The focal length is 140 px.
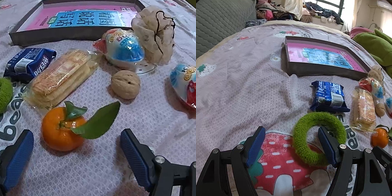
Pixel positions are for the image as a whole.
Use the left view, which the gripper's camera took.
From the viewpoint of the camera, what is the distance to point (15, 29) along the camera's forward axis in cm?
24.3

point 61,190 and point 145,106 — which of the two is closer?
point 61,190

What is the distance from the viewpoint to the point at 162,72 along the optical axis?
0.621 feet

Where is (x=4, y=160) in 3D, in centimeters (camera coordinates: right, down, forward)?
(-5.5, 3.9, 6.6)

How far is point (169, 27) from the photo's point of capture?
19.5 cm

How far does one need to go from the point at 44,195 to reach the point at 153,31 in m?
0.225

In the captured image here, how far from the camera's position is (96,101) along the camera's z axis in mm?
152

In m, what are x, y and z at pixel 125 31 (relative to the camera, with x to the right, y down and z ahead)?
(0.039, -0.086, 0.169)

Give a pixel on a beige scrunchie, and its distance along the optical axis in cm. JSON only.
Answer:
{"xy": [154, 33], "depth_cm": 17.1}

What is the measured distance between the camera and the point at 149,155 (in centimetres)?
8.2

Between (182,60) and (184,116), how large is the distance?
123 mm

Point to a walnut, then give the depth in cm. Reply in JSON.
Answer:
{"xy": [125, 83], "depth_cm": 14.7}

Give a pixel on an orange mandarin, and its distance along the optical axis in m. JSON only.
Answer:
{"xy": [63, 129], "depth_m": 0.102}

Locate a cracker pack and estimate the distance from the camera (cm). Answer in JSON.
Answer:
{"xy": [64, 76], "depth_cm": 14.0}

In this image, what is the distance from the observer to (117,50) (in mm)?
162

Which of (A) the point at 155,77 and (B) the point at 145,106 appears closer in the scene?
(B) the point at 145,106

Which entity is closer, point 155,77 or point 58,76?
point 58,76

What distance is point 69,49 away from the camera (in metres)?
0.174

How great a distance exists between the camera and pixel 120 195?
9.6 centimetres

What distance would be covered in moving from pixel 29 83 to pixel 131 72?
0.371 ft

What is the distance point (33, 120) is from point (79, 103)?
2.03 inches
